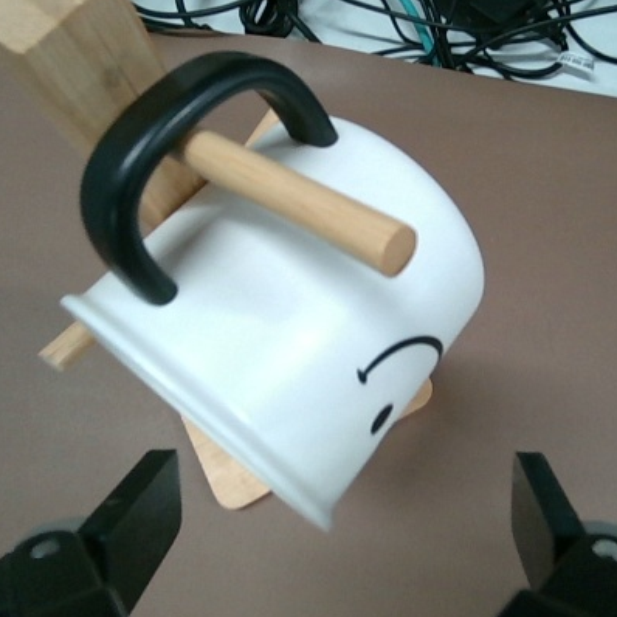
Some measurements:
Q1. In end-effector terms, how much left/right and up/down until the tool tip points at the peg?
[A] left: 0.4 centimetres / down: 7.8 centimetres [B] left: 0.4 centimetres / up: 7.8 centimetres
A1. [B] left: 0.4 centimetres / up: 7.8 centimetres

